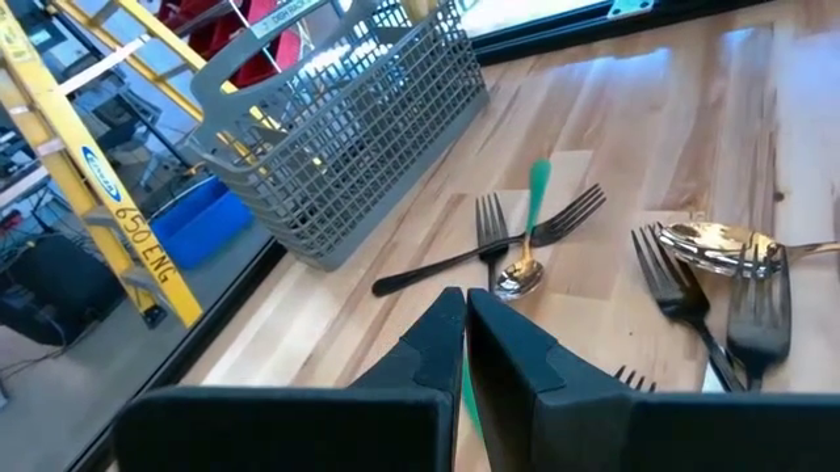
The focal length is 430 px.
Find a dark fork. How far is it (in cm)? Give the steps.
Pixel: (675, 287)
Edges: (671, 319), (707, 300)
Size in pixels = sqrt((707 - 671)**2 + (319 - 300)**2) = 41 px
True size ~ 2.2 cm
Depth = focal length * true size / size in pixels = 430 * 2.2 / 41 = 23.1 cm
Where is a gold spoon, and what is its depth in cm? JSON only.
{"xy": [520, 277], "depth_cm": 30.7}
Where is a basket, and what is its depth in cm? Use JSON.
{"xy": [322, 139], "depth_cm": 38.9}
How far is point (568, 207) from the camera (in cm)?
34.1
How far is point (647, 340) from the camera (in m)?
0.242
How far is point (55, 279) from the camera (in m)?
2.234
